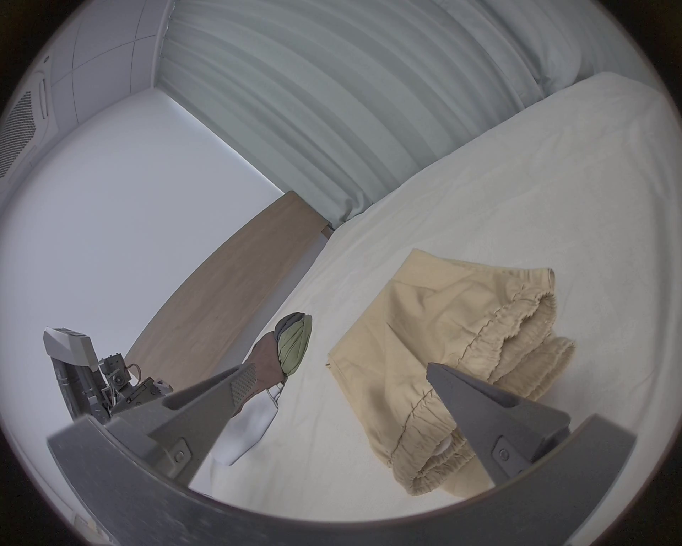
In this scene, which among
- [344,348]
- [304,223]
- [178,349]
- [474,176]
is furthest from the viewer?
[304,223]

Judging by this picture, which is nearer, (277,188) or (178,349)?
(178,349)

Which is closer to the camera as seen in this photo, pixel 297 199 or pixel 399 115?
pixel 399 115

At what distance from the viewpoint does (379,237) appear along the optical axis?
0.60m

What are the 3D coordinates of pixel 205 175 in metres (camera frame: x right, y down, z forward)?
(-0.941, -0.686, 1.017)

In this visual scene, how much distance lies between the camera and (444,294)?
0.18 metres

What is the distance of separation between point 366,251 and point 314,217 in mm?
873

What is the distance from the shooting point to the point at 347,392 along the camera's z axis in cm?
19.0

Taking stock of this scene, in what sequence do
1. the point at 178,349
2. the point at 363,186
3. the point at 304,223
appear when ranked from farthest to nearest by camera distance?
the point at 304,223 > the point at 363,186 > the point at 178,349

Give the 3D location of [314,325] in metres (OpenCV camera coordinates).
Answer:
(-0.070, 0.143, 0.498)

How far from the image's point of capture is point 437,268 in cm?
23.4

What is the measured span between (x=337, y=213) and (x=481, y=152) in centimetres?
94.4

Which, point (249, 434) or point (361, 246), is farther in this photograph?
point (361, 246)

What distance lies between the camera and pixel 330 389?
274mm

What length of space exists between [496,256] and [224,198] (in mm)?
1395

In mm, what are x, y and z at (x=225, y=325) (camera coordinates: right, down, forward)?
(-580, 259, 825)

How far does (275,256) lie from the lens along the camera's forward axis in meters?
1.09

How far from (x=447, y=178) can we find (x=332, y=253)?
614 mm

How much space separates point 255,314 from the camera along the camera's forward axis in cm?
93.2

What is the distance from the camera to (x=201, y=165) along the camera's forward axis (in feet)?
3.32

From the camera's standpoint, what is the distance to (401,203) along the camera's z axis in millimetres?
696

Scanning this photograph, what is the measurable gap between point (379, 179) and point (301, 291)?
2.581ft

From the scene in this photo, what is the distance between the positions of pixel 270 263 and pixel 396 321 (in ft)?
3.26
